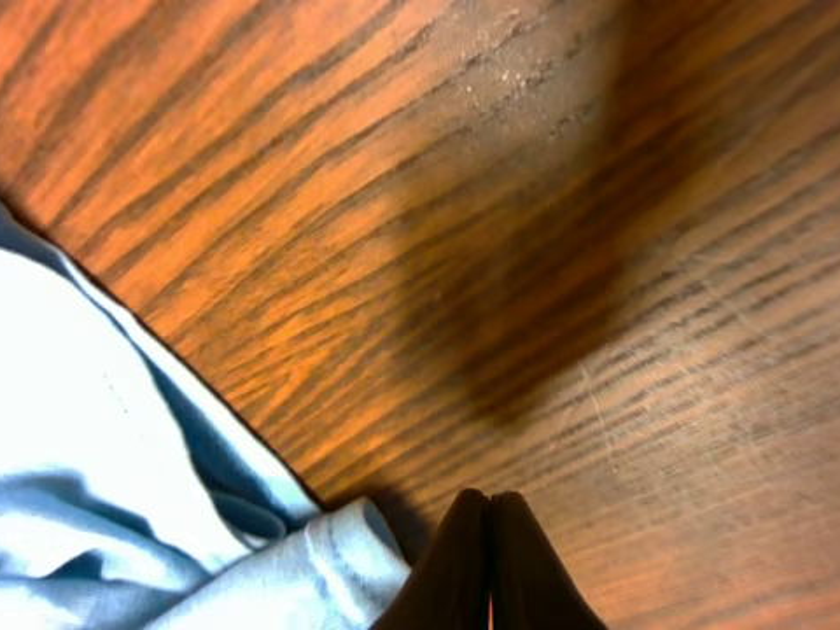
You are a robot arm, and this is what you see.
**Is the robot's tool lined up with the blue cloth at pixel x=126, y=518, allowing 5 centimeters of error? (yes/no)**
no

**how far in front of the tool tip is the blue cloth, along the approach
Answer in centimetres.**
2.9 centimeters

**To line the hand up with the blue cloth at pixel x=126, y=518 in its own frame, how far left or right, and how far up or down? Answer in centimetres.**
8.6 centimeters to the left; 2.9 centimeters down

